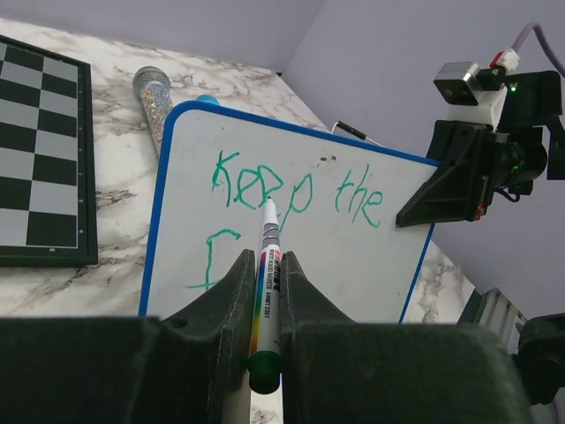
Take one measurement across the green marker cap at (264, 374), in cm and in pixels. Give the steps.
Actual size: about 1.1 cm
Edge pixels: (264, 351), (264, 394)
Apparent size = 394 - 351 = 43 px
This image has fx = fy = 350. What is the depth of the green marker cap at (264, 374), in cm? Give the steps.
Distance = focal length * actual size / apparent size = 350 * 1.1 / 43 = 9.0 cm
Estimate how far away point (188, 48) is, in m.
0.690
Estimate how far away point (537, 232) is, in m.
0.657
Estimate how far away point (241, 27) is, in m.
0.735
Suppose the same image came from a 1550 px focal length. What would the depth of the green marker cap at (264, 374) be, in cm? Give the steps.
Distance = focal length * actual size / apparent size = 1550 * 1.1 / 43 = 39.7 cm
